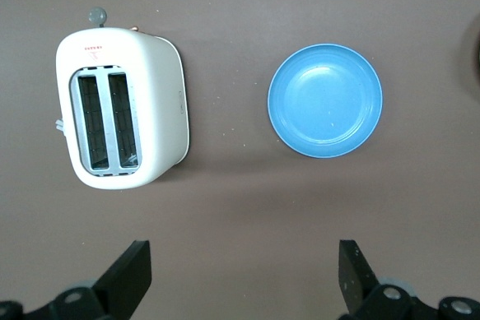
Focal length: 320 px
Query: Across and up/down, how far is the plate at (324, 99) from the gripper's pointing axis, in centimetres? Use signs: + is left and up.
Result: [-11, 7]
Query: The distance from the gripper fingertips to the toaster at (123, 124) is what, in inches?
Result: 14
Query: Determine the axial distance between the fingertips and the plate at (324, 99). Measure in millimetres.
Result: 414
